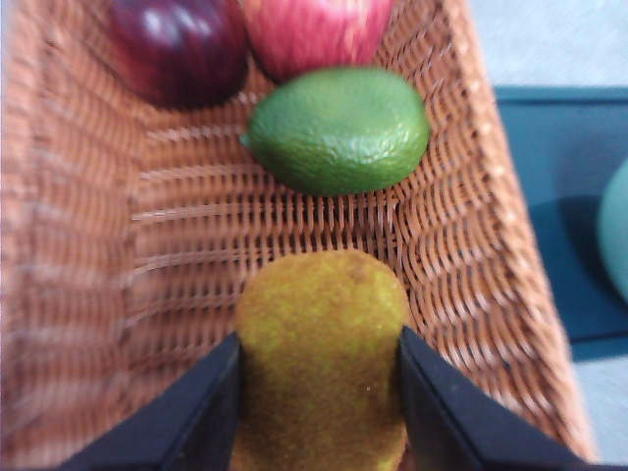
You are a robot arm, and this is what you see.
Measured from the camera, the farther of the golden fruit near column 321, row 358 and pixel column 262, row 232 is pixel column 262, row 232.
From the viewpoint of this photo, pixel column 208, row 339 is 192 millimetres away.
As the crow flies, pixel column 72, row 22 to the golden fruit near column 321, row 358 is 183 millimetres.
